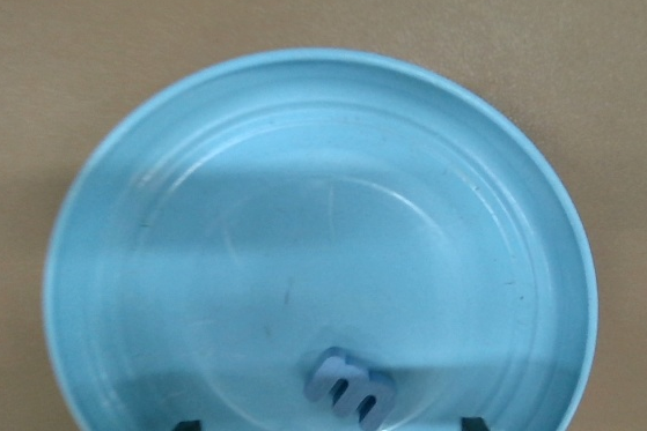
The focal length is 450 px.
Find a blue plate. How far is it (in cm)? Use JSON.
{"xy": [295, 203], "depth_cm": 16.7}
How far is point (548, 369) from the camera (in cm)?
17.1
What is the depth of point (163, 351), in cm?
18.1
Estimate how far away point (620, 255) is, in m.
0.176
